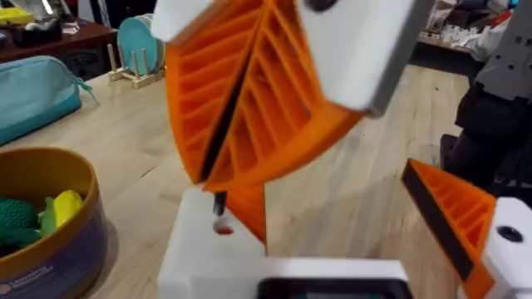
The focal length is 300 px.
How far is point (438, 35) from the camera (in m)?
1.60
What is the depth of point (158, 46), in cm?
62.8
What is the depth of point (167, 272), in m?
0.10
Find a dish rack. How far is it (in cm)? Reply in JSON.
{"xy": [141, 80], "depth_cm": 63.6}
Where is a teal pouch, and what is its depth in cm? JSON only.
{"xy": [39, 90], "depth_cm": 48.6}
